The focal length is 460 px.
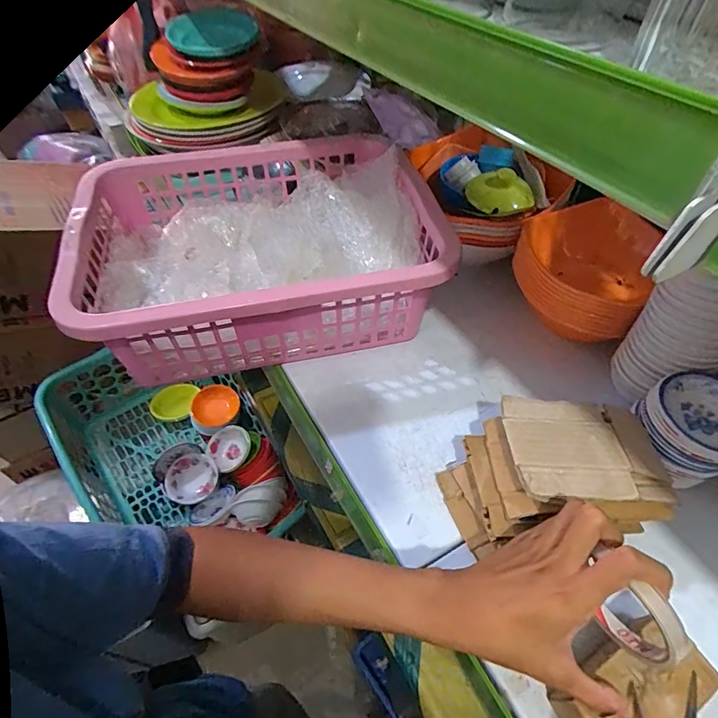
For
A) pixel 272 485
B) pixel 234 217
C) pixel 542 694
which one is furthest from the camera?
pixel 272 485

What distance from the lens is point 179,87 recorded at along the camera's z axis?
0.720 metres

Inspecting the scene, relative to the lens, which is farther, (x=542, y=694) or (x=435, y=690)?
(x=435, y=690)

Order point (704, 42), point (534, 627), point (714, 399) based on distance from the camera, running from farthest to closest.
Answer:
point (714, 399) > point (534, 627) > point (704, 42)

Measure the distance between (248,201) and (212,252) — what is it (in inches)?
6.33

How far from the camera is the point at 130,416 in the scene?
0.933 meters

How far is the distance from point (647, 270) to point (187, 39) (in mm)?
766

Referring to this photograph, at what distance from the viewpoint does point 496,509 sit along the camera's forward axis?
395 mm

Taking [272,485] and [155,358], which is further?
[272,485]

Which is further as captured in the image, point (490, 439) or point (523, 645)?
point (490, 439)

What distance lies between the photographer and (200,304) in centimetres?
43.2

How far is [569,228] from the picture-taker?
592mm

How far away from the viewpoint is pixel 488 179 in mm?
614

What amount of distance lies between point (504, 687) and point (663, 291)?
381mm

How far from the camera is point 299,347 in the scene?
53.8 centimetres

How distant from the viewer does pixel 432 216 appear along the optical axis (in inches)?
21.48

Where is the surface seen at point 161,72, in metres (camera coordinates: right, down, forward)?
(-0.315, -0.458, 0.728)

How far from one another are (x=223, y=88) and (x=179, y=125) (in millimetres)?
96

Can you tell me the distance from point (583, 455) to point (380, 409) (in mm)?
216

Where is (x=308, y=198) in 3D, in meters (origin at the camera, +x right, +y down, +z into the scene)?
(-0.070, -0.224, 0.637)

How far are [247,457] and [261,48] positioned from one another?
737 millimetres

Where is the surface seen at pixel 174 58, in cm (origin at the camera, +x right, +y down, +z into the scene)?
(-28.2, -45.9, 69.6)

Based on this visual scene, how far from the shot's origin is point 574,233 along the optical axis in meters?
0.592
